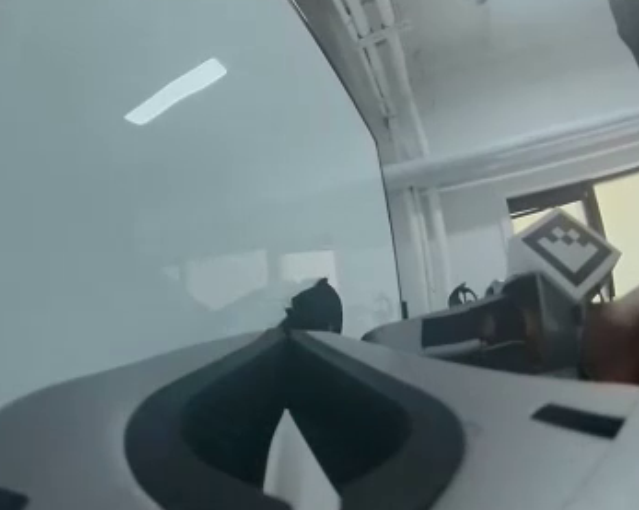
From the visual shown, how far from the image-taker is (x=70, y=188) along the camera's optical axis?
0.284ft

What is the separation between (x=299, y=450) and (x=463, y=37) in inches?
123.35

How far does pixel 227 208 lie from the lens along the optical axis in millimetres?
182

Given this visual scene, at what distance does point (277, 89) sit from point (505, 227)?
2591 millimetres

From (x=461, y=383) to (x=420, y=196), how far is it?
2.54 metres

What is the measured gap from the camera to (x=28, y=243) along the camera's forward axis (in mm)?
72

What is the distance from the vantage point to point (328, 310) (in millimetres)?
247

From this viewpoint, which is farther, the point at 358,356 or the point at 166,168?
the point at 166,168

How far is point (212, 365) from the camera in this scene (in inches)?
3.19

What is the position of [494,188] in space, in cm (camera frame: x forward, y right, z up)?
(228.9, 159.3, 53.2)

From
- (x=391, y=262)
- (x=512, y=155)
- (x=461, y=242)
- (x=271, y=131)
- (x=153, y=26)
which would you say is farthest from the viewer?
(x=461, y=242)

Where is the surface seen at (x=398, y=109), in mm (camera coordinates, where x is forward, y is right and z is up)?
(2389, 795, 1356)

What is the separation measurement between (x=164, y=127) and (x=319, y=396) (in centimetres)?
15.5

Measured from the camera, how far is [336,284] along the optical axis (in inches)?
14.19

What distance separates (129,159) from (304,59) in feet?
1.28

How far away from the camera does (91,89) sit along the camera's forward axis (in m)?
0.09

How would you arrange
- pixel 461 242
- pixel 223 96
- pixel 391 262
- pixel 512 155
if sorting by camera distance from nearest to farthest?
pixel 223 96, pixel 391 262, pixel 512 155, pixel 461 242

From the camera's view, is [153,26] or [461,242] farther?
[461,242]

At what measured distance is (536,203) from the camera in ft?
7.16

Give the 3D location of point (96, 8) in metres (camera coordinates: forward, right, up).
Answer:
(0.082, -0.119, 0.128)

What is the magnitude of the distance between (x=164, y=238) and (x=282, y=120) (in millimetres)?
205

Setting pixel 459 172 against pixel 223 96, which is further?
pixel 459 172

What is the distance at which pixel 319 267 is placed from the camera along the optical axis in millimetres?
318
